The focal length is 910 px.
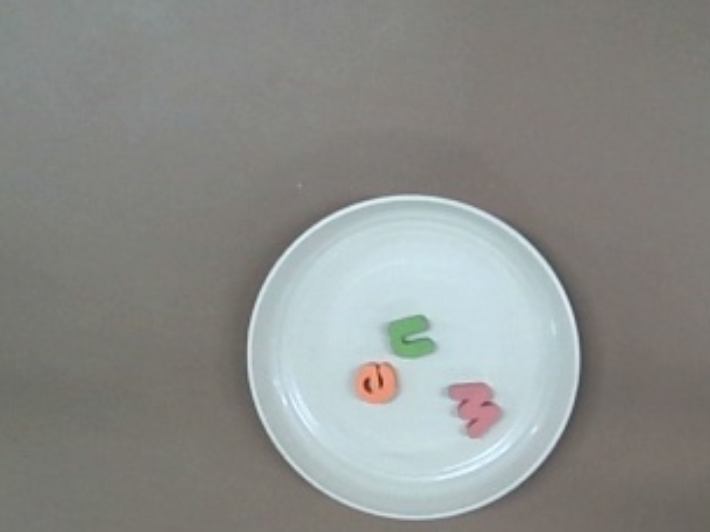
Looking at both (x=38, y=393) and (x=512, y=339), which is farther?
(x=38, y=393)

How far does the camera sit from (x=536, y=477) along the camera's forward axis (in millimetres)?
556

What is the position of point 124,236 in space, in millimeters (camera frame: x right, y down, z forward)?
(-140, -17, 584)

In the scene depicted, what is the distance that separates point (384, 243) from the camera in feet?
1.788

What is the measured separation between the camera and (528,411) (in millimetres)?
543

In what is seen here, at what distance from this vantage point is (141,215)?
581 mm

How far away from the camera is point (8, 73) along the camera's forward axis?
1.917ft

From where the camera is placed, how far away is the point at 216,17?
55.9 cm

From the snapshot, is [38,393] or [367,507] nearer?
[367,507]

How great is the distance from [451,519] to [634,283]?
0.189 m

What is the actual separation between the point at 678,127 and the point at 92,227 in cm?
36.3

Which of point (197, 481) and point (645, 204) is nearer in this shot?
point (645, 204)

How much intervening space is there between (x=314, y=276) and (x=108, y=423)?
171mm

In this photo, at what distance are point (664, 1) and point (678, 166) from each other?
0.096 metres

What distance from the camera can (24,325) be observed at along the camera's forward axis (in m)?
0.602

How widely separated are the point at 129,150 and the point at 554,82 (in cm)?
26.1

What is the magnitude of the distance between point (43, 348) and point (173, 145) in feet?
0.516

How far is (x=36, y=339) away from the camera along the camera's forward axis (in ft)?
1.975

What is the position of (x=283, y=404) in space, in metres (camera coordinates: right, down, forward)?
(-0.043, 0.086, 0.564)

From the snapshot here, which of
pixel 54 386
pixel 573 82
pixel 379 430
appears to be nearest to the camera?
pixel 573 82

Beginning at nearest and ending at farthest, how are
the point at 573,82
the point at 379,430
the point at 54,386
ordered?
1. the point at 573,82
2. the point at 379,430
3. the point at 54,386

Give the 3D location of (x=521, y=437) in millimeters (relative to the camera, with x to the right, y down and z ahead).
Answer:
(103, 106, 544)

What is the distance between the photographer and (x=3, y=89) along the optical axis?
0.586 metres
